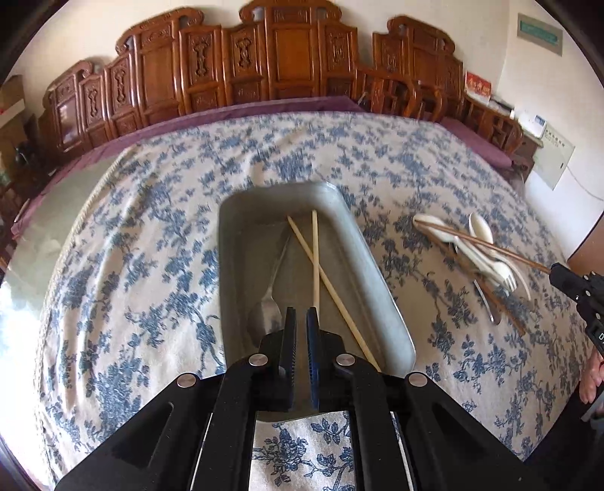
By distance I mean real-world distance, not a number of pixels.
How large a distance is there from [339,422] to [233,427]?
0.139 meters

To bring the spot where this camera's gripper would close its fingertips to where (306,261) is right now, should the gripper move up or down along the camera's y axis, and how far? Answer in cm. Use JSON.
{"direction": "up", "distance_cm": 3.0}

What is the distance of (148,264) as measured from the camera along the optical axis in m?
0.234

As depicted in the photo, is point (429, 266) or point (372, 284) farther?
point (429, 266)

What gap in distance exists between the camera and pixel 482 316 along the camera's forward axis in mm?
199

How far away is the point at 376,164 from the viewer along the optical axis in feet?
1.225

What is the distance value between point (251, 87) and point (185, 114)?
36.8 cm

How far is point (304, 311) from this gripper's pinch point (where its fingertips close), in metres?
0.077

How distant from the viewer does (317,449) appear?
0.133m

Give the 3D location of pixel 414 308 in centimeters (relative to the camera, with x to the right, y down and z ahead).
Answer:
(11.3, 5.2, 20.9)

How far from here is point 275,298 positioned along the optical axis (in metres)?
0.214

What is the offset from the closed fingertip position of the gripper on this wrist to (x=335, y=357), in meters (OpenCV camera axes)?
(0.013, 0.003, -0.048)

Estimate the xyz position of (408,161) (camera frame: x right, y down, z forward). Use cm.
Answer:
(20.9, -18.8, 39.3)

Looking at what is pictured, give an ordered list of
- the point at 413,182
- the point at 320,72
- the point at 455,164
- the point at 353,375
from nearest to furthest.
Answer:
the point at 353,375, the point at 413,182, the point at 455,164, the point at 320,72

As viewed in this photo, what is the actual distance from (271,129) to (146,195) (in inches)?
11.82

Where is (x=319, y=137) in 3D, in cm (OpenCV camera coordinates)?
(3.7, -24.6, 43.2)

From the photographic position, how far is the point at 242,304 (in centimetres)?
20.6

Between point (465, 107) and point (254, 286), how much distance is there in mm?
1727

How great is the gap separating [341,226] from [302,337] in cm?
12.2

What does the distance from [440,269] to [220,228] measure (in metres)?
0.244

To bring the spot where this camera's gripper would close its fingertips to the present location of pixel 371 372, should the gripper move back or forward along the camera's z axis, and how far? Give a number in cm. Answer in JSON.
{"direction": "back", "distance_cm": 5.9}

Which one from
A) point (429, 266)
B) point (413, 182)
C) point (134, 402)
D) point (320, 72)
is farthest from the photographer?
point (320, 72)

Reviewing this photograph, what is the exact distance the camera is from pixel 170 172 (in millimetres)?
357

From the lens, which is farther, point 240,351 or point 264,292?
point 264,292

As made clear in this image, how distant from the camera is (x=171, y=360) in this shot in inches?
6.75

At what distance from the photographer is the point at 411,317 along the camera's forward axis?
0.669 feet

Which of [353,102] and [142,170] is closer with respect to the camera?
[142,170]
